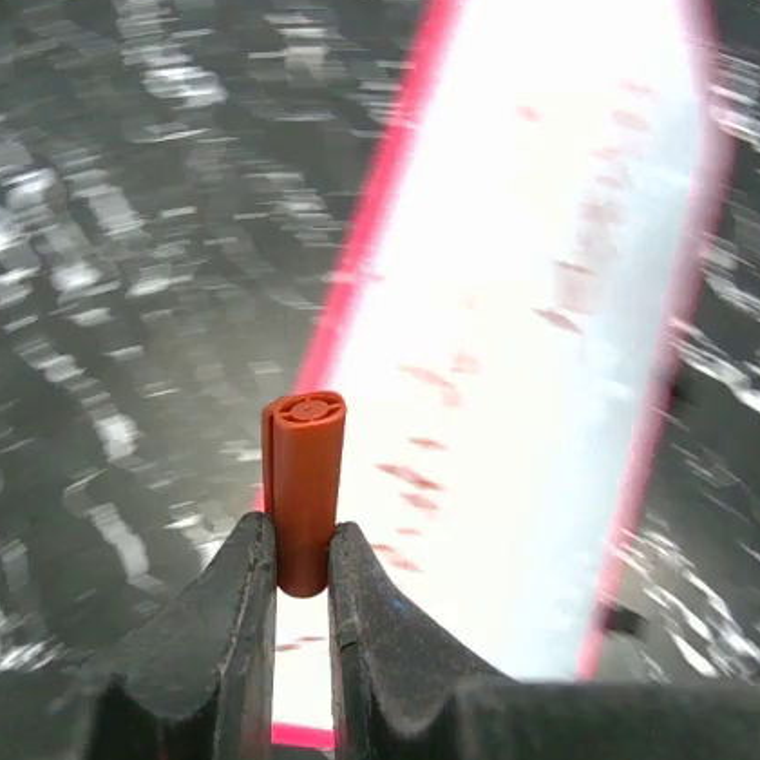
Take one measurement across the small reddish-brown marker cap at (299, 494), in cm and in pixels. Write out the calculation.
Physical size ≈ 1.2 cm
Opposite edges: (265, 494), (337, 494)
Size in pixels = 337 - 265 = 72 px
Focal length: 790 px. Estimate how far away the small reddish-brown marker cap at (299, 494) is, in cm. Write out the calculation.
Depth = focal length × physical size / size in pixels = 790 × 1.2 / 72 = 13.2 cm
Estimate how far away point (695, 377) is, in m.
0.503
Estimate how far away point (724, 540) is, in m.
0.480
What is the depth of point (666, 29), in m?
0.406
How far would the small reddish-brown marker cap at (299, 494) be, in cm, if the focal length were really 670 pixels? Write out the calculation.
Depth = focal length × physical size / size in pixels = 670 × 1.2 / 72 = 11.2 cm
